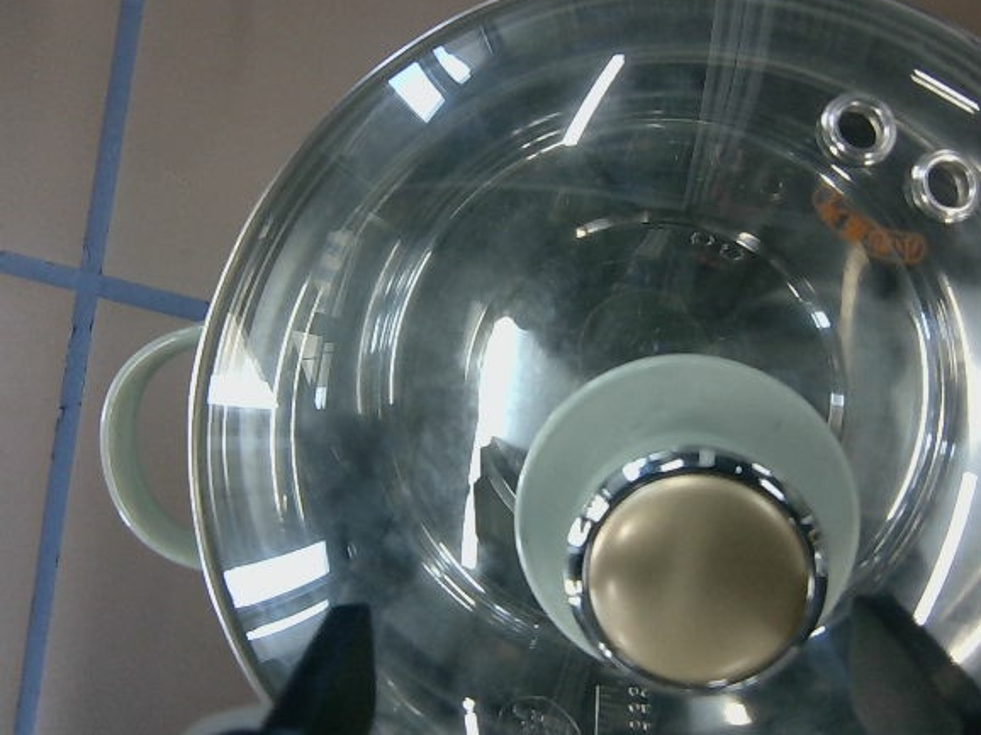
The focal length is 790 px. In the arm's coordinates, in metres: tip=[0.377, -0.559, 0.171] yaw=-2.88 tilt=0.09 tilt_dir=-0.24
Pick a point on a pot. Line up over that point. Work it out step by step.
Pot: pixel (764, 404)
Spot straight below the gripper: (604, 611)
Gap right in the image ≈ 0.032 m
Gap up in the image ≈ 0.042 m
Image right, in the arm's axes = (cos(yaw), sin(yaw)) = (cos(-2.88), sin(-2.88)) = (-0.966, -0.259)
Image up, in the arm's axes = (-sin(yaw), cos(yaw)) = (0.259, -0.966)
Move = gap right × image right + gap up × image up = 0.032 × (-0.966, -0.259) + 0.042 × (0.259, -0.966) = (-0.020, -0.049) m
Goal = tip + move = (0.377, -0.559) + (-0.020, -0.049) = (0.357, -0.608) m
Distance to move = √((-0.020)² + (-0.049)²) = 0.053 m
Lined up to begin with (within 0.02 m)? 0.053 ≥ 0.02, so no
